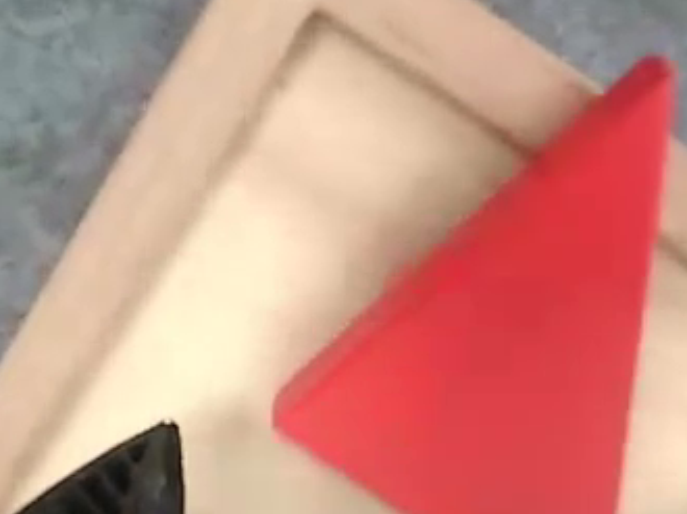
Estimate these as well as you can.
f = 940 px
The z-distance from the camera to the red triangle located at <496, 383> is 13.1 cm.
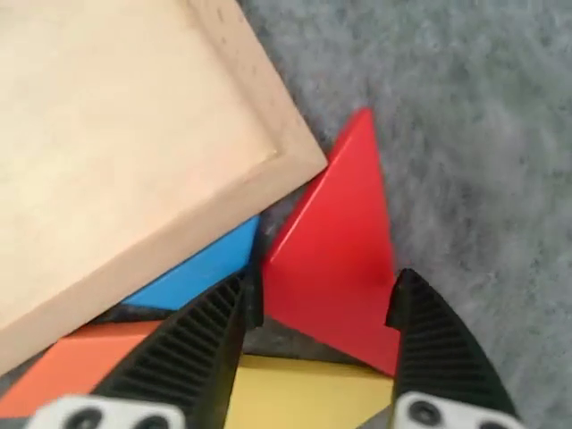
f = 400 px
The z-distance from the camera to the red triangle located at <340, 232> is 12.6 cm.
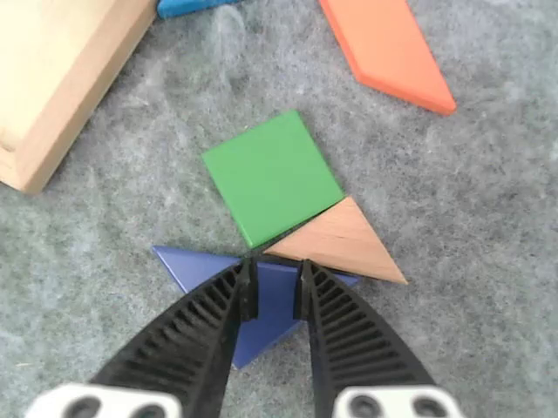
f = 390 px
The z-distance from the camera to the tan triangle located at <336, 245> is 13.0 cm.
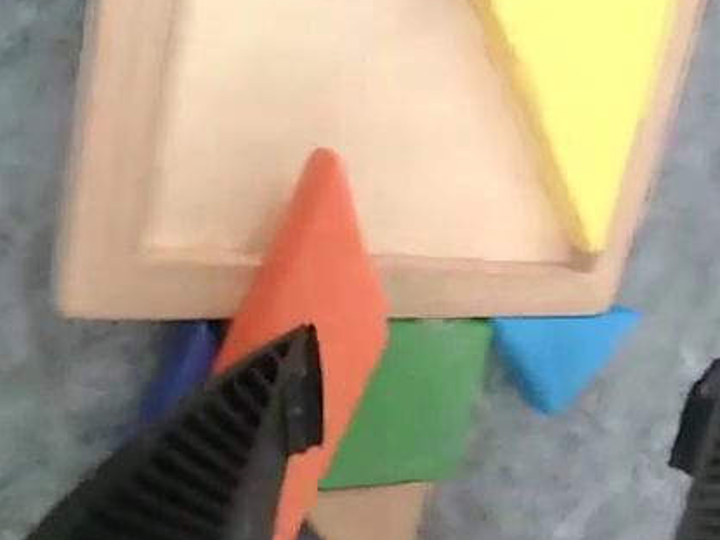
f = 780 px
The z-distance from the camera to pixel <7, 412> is 13.3 cm.
